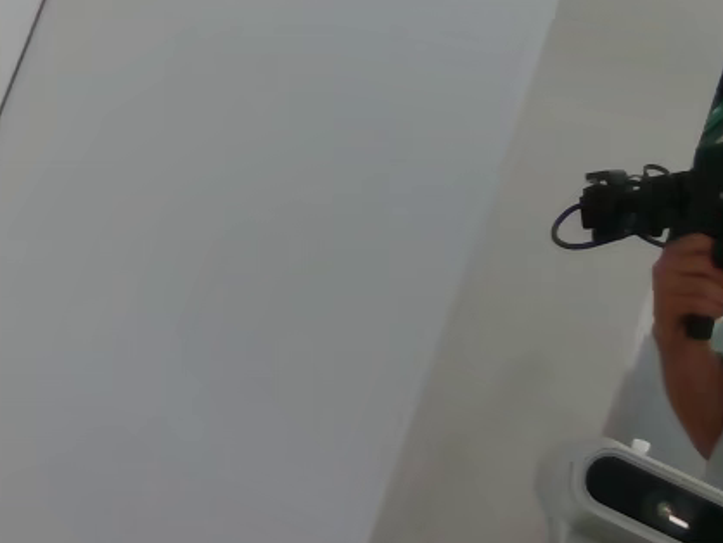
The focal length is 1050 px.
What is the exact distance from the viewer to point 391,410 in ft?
2.841

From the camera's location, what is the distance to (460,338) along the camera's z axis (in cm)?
189.2

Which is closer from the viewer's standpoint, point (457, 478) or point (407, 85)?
point (407, 85)

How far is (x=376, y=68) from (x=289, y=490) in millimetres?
361

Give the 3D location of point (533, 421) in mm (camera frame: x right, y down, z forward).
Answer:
(306, 267, 1880)

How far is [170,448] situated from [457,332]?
110.9cm

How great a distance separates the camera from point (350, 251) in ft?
2.878

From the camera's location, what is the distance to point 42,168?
86.4 centimetres

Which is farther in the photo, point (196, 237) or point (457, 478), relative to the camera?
point (457, 478)

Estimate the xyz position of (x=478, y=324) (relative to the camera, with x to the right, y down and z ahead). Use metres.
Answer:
(0.210, 0.095, 1.898)

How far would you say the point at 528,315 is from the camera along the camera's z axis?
1905 millimetres

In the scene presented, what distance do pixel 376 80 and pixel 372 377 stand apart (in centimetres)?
25.2

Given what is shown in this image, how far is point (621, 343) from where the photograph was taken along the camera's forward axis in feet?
6.253

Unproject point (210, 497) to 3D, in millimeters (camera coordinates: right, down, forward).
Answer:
(-121, 181, 831)

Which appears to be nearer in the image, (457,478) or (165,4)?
(165,4)

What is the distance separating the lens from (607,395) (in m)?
1.894

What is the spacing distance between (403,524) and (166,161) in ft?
3.707

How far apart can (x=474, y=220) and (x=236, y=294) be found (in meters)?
0.209

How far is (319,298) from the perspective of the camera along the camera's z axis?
86.8 cm

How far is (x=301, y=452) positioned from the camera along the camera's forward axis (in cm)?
84.9

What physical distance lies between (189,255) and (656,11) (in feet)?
4.572
